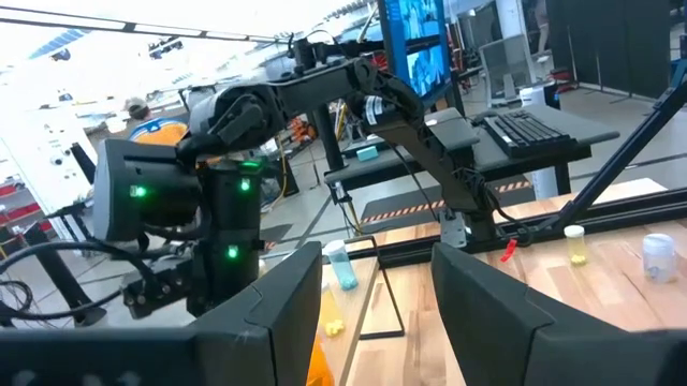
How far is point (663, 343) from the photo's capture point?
0.120 feet

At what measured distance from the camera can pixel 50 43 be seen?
12.389ft

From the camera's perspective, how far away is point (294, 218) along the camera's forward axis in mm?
3762

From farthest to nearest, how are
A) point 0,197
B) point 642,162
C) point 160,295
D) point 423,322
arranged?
point 0,197, point 642,162, point 423,322, point 160,295

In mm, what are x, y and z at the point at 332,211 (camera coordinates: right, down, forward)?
(-148, 159, 3570)

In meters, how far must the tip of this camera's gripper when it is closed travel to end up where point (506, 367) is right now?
0.05

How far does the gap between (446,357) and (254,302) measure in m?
0.49

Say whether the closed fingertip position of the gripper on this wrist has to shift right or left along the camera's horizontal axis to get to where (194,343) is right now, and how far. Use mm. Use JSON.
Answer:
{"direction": "left", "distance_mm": 26}

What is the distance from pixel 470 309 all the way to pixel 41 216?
5.75 meters

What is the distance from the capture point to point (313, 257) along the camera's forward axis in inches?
3.63

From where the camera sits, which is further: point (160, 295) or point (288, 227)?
point (288, 227)

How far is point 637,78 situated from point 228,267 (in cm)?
431.2

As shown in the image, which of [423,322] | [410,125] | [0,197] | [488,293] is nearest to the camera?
[488,293]

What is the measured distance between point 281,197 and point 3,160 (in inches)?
128.50

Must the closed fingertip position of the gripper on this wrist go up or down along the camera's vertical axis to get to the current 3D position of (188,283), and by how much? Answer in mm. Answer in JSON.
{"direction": "down", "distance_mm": 55}

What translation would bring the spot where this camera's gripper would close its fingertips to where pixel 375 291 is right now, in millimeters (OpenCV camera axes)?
(46, 167, 574)

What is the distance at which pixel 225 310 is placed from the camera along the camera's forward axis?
65 millimetres

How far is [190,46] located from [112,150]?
4975 millimetres

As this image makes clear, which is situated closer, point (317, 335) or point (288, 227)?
point (317, 335)

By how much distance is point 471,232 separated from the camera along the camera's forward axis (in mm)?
695

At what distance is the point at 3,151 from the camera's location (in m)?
4.05

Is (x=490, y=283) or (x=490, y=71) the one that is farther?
(x=490, y=71)

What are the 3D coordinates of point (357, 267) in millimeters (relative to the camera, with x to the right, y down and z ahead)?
(16, 101, 491)

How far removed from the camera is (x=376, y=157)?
1.07m

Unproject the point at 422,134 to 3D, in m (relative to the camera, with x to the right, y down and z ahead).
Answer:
(0.112, -0.091, 0.514)

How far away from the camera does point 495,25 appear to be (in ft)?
12.83

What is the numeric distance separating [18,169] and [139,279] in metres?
5.42
